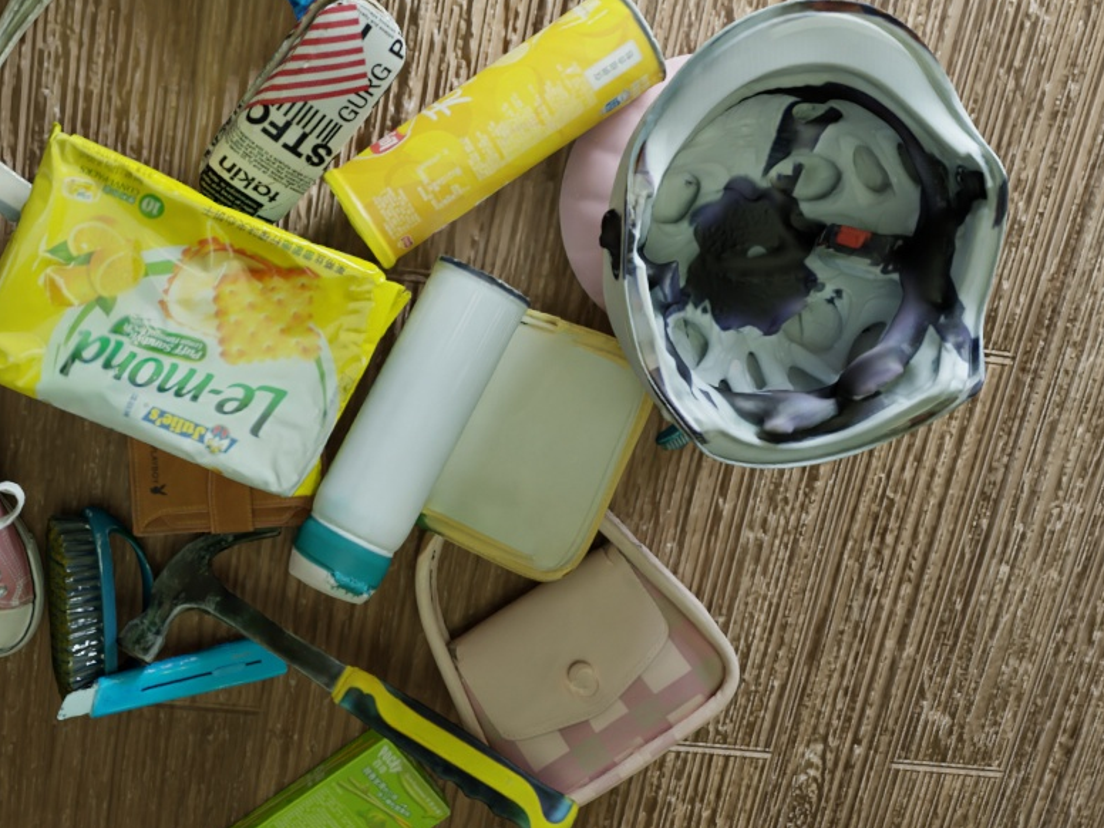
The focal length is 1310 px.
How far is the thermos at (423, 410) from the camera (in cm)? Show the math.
Edges: (486, 274), (322, 591)
Physical size across the view ~ 22.7 cm
Size in pixels = sqrt((486 - 322)**2 + (591 - 274)**2) = 357 px
Distance from the camera = focal length * physical size / size in pixels = 1310 * 22.7 / 357 = 83.3 cm
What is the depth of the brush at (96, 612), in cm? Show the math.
Edges: (86, 507), (92, 685)
Physical size across the view ~ 12.1 cm
Size in pixels = sqrt((92 - 86)**2 + (685 - 507)**2) = 178 px
Distance from the camera = focal length * physical size / size in pixels = 1310 * 12.1 / 178 = 89.1 cm
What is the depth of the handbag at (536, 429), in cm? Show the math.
Edges: (603, 333), (488, 561)
Physical size across the view ~ 17.0 cm
Size in pixels = sqrt((603 - 488)**2 + (561 - 333)**2) = 255 px
Distance from the camera = focal length * physical size / size in pixels = 1310 * 17.0 / 255 = 87.3 cm
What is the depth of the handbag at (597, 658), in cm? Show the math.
Edges: (432, 534), (611, 789)
Physical size across the view ~ 22.1 cm
Size in pixels = sqrt((611 - 432)**2 + (789 - 534)**2) = 312 px
Distance from the camera = focal length * physical size / size in pixels = 1310 * 22.1 / 312 = 92.8 cm
